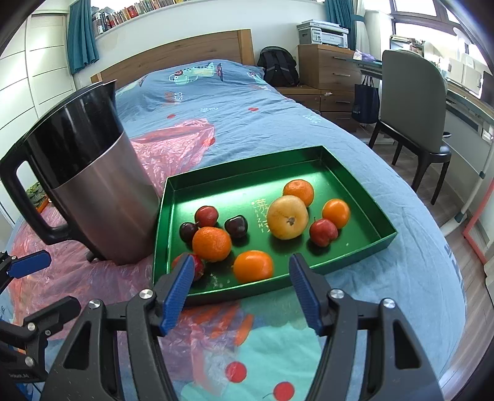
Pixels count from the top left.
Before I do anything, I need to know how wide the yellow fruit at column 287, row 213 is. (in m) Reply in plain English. Probably around 0.050 meters.
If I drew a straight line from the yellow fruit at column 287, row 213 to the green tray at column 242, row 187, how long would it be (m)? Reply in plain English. Close to 0.122 meters.
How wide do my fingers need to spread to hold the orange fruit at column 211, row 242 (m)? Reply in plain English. Somewhere near 0.046 meters.
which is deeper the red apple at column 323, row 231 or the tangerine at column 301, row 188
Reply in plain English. The farther one is the tangerine.
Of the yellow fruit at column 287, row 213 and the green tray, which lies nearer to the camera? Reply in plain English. The yellow fruit is closer to the camera.
